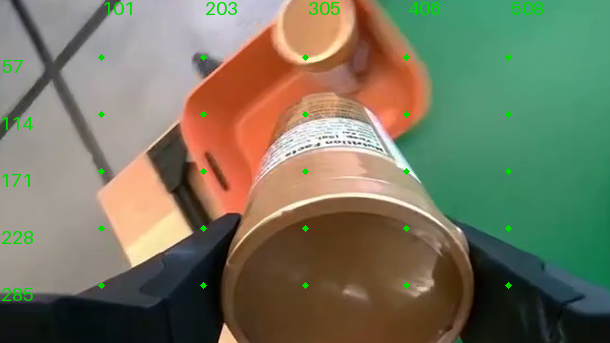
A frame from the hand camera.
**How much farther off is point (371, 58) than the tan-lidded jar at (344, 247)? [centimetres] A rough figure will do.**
26

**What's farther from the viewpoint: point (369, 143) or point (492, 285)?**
point (369, 143)

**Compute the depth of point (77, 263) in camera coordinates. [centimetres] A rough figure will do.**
144

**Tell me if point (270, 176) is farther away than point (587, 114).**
No.

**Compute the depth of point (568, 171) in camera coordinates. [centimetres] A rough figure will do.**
31

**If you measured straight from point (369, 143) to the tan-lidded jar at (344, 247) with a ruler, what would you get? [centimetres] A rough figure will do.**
4

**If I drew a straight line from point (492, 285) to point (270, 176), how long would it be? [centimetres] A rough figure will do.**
6

